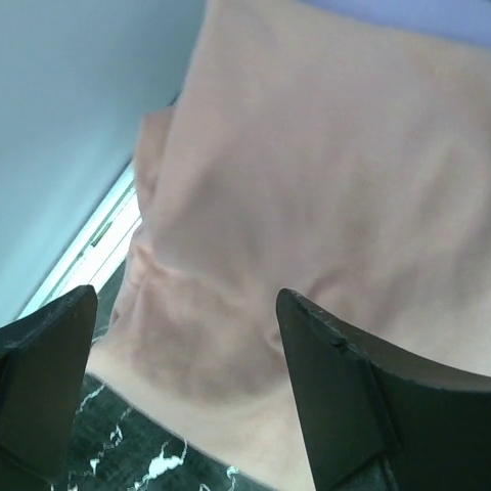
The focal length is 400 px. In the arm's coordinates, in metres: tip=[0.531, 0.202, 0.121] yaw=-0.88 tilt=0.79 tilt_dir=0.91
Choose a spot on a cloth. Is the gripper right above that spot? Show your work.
Cloth: pixel (331, 158)
Spot straight below the gripper: (204, 284)
Gap right in the picture ≈ 0.053 m
Gap up in the picture ≈ 0.055 m
Picture right, in the arm's axes = (cos(yaw), sin(yaw)) = (cos(-0.88), sin(-0.88)) = (0.637, -0.771)
Picture up, in the arm's axes = (-sin(yaw), cos(yaw)) = (0.771, 0.637)
Move = gap right * picture right + gap up * picture up = 0.053 * (0.637, -0.771) + 0.055 * (0.771, 0.637) = (0.076, -0.006) m
New position = tip + move = (0.531, 0.202) + (0.076, -0.006) = (0.607, 0.196) m
Distance to move = sqrt(0.076^2 + (-0.006)^2) = 0.076 m
Lined up (within 0.02 m)? 0.076 >= 0.02, so no
